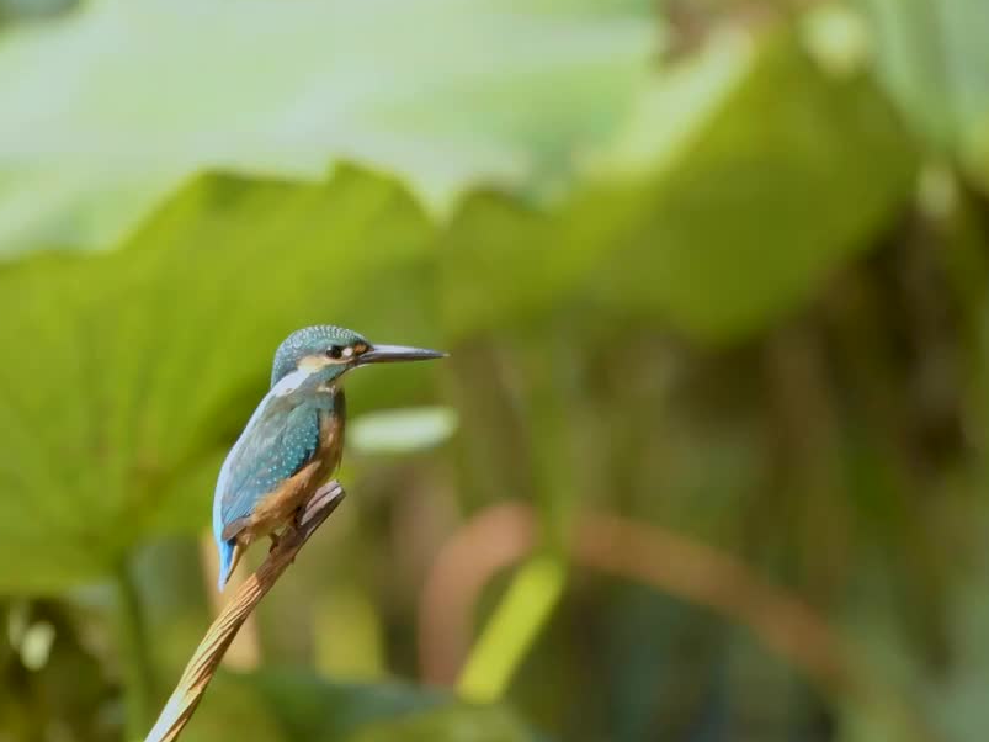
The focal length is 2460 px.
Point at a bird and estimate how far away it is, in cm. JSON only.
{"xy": [291, 438], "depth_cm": 87.6}
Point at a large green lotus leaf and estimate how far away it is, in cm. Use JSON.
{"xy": [46, 413], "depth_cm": 140.3}
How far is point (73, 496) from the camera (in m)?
1.41
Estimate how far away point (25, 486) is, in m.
1.42
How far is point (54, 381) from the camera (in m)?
1.40
